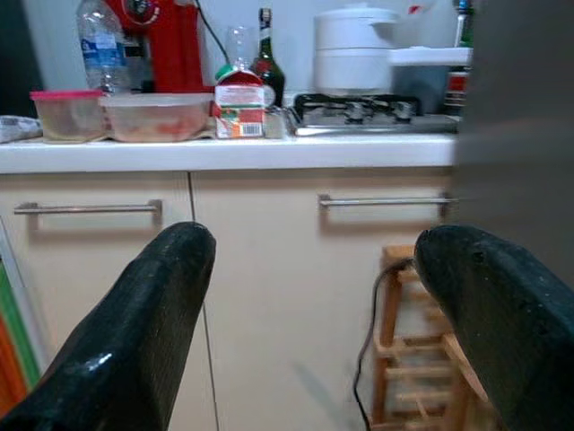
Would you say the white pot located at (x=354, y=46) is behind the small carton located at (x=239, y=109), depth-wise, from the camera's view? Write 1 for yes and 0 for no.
1

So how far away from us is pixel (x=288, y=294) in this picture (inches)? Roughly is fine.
It's roughly 23 in from the lens.

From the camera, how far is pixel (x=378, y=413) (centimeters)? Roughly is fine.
Estimated at 66 cm.

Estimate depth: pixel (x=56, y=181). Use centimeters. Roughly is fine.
I'd estimate 52 cm.

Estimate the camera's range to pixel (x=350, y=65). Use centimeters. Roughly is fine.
Close to 77 cm.

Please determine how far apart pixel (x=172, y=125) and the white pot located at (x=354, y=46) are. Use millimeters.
Somewhere around 455 mm.

